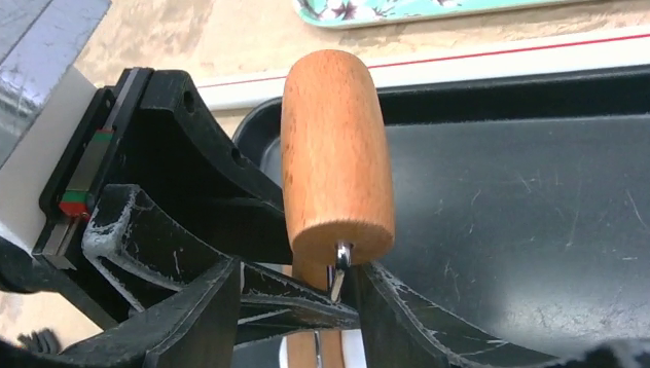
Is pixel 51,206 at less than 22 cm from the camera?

yep

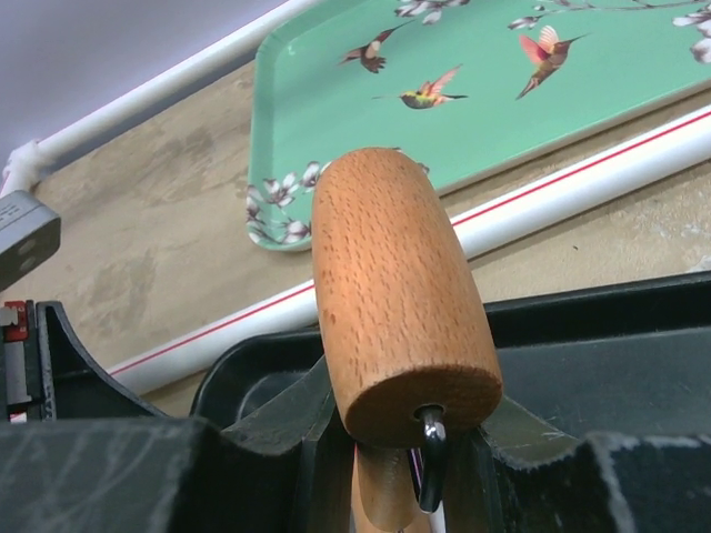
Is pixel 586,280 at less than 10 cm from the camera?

nope

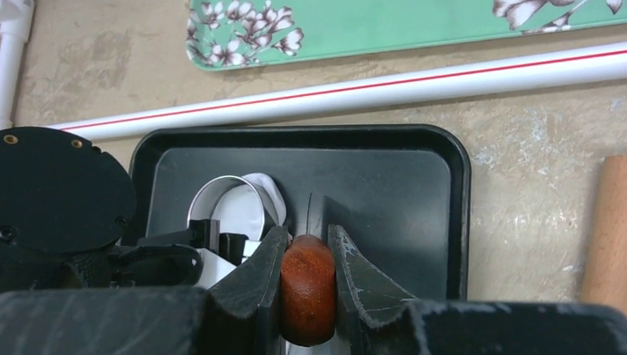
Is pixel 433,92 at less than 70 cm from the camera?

yep

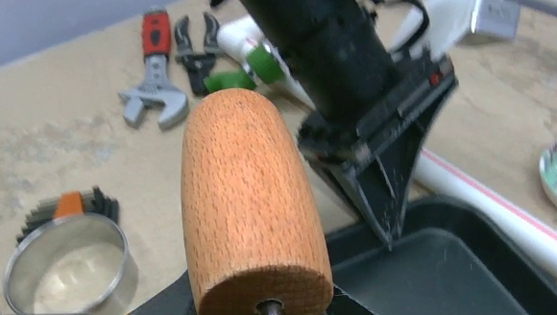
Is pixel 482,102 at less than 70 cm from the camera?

yep

